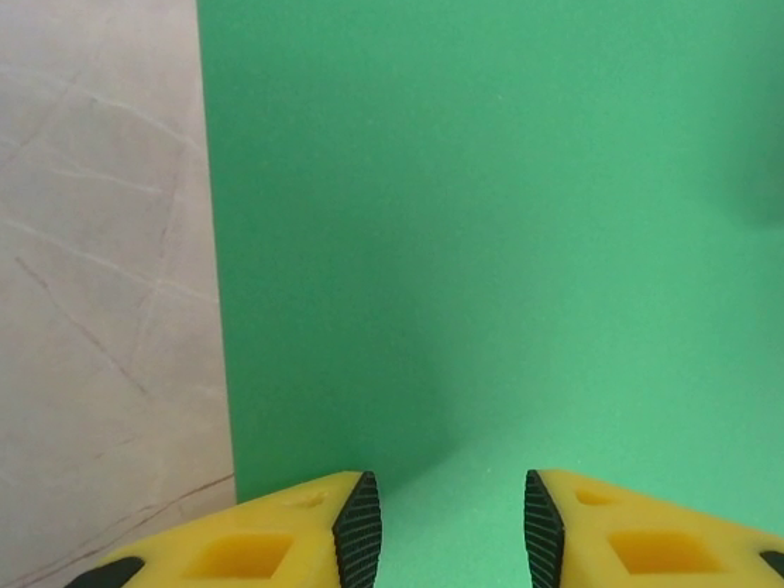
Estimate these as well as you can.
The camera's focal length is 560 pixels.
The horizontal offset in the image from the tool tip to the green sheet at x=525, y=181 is 0.015 m right.
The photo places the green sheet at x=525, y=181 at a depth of 0.104 m.
